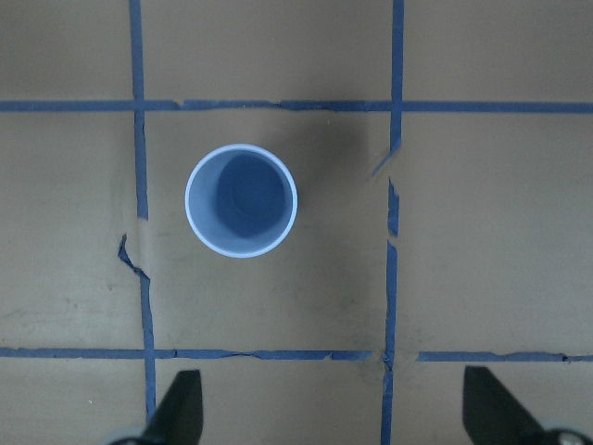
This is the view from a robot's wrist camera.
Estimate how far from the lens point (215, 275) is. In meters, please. 0.412 meters
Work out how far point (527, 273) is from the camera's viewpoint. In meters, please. 0.409 meters
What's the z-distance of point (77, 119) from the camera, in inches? 15.4 inches
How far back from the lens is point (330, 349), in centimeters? 42.0 centimeters
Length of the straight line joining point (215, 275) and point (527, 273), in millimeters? 299 millimeters
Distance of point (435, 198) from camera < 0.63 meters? Yes
